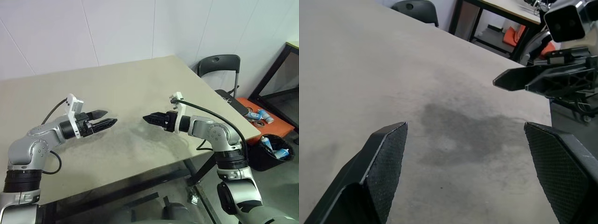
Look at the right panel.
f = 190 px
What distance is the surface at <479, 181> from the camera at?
Its depth is about 22.2 centimetres.
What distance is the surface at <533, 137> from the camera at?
Its depth is about 9.6 centimetres.
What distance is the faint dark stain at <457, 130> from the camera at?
Its depth is about 27.8 centimetres.
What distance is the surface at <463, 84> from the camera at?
Its depth is about 39.0 centimetres.
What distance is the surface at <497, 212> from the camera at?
Its depth is about 19.8 centimetres.
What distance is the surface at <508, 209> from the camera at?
Its depth is about 20.4 centimetres.
